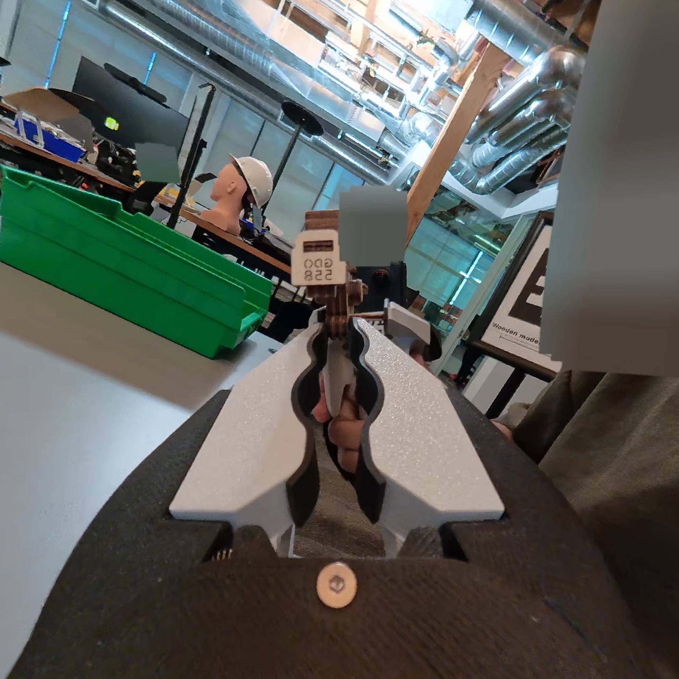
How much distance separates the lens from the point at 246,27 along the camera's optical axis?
13.343ft

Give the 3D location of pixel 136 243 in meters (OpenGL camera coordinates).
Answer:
(-0.228, 0.105, -0.386)

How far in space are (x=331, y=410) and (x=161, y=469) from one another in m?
0.131

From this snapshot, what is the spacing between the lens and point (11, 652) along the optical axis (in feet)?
0.377

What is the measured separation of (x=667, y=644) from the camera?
15.0cm

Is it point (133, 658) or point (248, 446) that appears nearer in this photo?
point (133, 658)

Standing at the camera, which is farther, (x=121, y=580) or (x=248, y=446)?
(x=248, y=446)

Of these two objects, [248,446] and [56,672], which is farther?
[248,446]

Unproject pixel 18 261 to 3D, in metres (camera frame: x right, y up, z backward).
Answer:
(-0.368, 0.087, -0.395)

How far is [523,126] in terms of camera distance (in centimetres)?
257.5

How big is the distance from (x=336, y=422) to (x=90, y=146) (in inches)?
161.27

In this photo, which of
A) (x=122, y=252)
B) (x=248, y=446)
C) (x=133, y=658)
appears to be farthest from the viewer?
(x=122, y=252)

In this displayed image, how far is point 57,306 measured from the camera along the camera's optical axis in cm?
36.3

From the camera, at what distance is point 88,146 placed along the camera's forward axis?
10.321 feet

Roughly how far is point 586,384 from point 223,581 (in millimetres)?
365

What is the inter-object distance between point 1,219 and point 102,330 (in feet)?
0.565

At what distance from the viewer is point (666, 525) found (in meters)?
0.170

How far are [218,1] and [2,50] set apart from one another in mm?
3839

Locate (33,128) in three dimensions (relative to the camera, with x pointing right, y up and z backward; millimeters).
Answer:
(-1861, 1271, -2142)

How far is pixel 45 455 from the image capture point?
0.635 feet

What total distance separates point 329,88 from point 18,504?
5.317m

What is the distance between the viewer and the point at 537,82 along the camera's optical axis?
6.964 ft

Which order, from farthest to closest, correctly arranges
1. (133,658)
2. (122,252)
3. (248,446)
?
(122,252), (248,446), (133,658)
